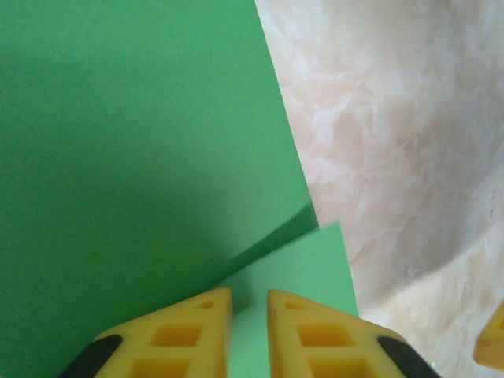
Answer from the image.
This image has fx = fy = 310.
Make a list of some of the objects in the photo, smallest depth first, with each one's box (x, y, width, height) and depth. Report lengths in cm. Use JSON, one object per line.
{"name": "green paper sheet", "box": [0, 0, 317, 378], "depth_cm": 8.4}
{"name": "green paper sheet", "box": [218, 224, 140, 154], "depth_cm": 11.9}

